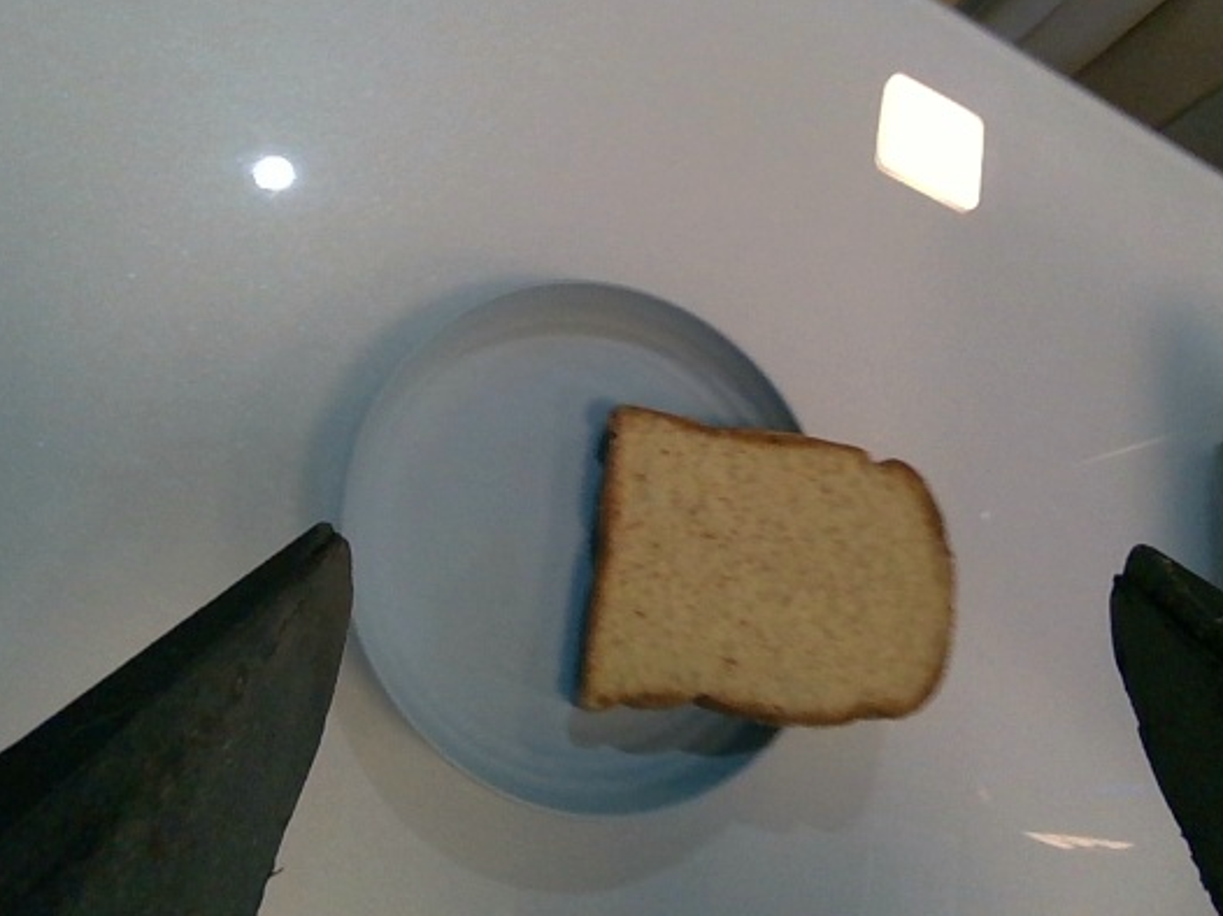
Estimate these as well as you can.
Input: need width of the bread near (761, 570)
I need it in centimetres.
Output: 14.3 cm.
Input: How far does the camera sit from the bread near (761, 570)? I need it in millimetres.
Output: 352 mm.
